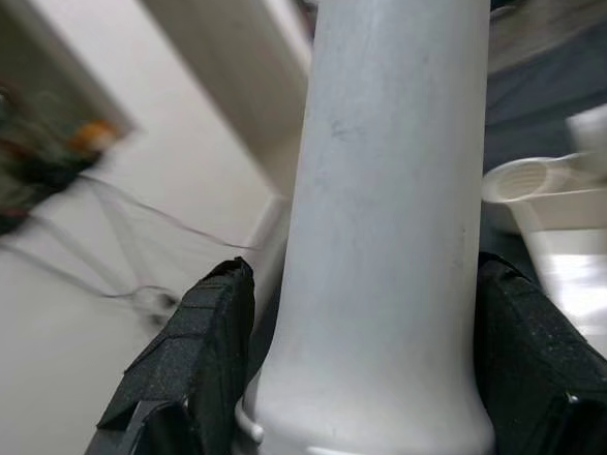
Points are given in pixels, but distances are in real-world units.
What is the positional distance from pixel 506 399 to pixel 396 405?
0.065 feet

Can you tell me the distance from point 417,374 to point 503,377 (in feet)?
0.052

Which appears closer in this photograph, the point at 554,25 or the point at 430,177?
the point at 430,177

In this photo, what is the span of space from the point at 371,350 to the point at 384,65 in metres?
0.049

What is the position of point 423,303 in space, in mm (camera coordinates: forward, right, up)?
(71, 21, -13)

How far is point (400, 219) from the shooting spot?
0.234ft

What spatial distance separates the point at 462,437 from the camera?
0.069m

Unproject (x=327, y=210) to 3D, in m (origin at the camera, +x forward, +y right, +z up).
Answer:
(0.075, 0.004, 0.003)

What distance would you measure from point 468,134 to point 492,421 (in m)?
0.053

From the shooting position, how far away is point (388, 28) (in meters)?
0.072

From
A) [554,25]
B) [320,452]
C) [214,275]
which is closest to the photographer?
[320,452]

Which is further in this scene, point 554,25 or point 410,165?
point 554,25

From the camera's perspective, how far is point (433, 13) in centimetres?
7.2

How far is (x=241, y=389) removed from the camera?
8.4 centimetres

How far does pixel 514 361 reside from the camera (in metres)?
0.069

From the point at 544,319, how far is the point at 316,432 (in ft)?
0.139

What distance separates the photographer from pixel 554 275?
0.823 ft

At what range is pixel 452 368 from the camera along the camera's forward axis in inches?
2.87

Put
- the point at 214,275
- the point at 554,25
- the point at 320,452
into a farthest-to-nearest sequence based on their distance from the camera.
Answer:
the point at 554,25 → the point at 214,275 → the point at 320,452

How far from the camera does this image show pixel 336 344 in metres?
0.072

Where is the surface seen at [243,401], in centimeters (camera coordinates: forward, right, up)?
(8.0, -1.1, -3.3)

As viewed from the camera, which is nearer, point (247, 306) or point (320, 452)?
point (320, 452)

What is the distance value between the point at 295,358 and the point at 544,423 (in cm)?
4.0
